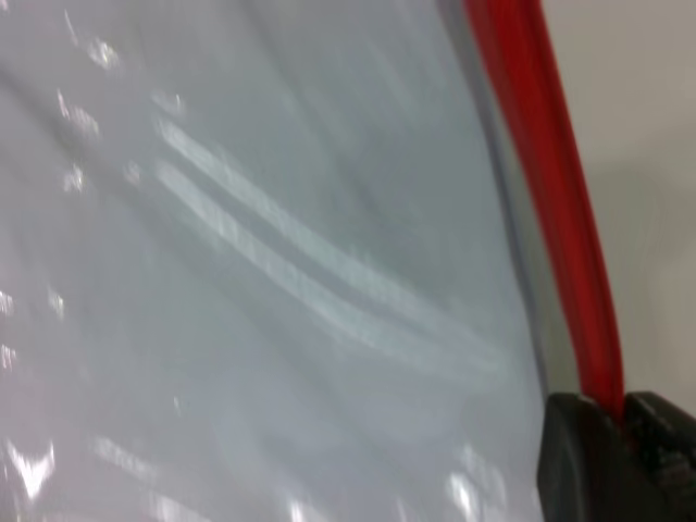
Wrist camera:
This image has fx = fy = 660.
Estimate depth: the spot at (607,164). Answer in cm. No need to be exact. That's 18 cm.
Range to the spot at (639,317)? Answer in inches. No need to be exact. 6 in from the camera.
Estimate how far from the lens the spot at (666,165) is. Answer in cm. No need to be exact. It's 18 cm away.
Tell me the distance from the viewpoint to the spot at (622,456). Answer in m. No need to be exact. Somewhere near 0.10 m.
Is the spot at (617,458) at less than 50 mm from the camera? no
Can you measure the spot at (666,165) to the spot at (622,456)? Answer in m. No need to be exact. I get 0.10 m.
